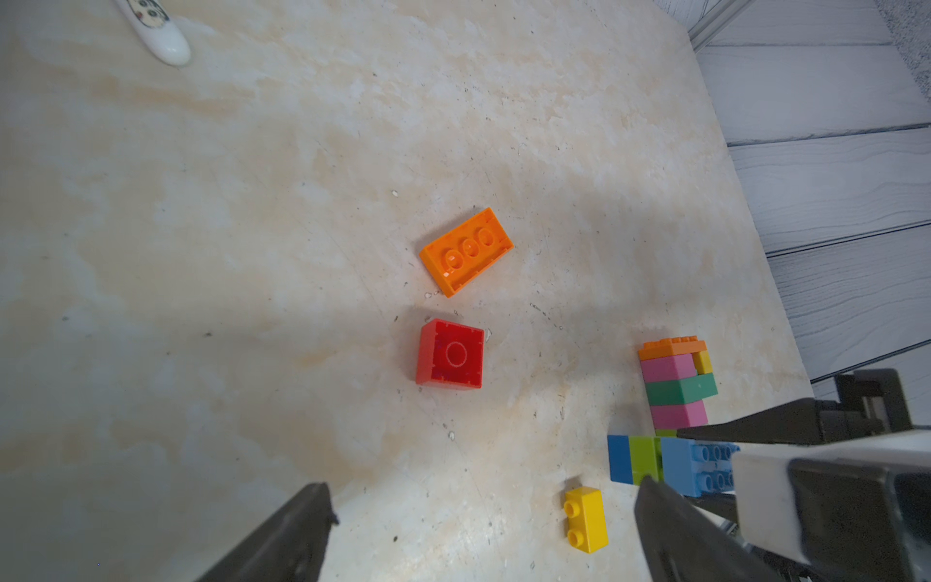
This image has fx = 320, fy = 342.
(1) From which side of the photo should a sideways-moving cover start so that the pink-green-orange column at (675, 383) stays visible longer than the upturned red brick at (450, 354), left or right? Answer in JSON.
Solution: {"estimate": "left"}
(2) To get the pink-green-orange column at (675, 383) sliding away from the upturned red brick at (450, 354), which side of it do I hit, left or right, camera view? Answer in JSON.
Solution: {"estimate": "left"}
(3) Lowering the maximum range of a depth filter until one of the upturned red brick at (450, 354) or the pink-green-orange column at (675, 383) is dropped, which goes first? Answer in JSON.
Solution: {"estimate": "the pink-green-orange column"}
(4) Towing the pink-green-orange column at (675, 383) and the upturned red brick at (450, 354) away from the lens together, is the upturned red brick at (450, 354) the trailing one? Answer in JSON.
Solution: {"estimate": "yes"}
